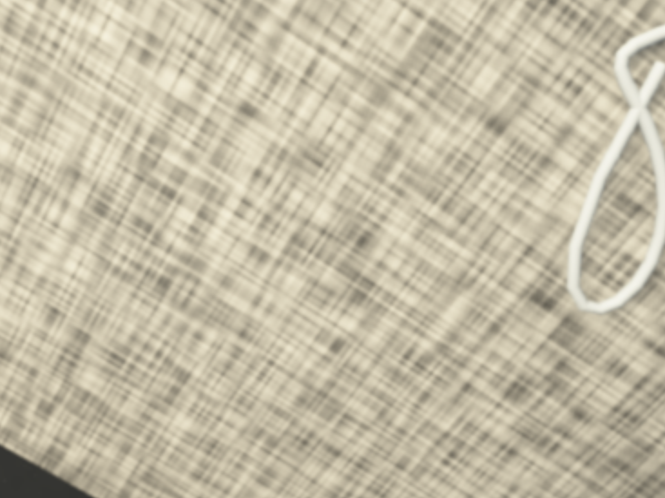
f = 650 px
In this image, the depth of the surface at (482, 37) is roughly 12.7 inches.
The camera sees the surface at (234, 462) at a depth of 16.3 inches.
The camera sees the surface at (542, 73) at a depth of 12.8 inches.
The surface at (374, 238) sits 14.1 inches from the camera.
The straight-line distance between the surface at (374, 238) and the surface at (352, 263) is 0.8 inches.
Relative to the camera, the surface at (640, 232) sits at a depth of 13.6 inches.
